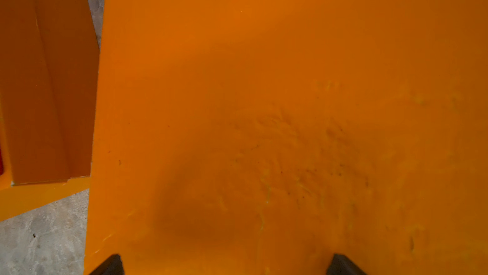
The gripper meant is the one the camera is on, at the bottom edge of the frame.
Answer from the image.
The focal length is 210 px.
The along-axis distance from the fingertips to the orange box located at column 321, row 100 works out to 4.3 cm.
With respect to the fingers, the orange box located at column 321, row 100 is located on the right.
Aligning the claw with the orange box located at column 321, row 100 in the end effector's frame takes 4.4 cm to the right and 6.0 cm up.
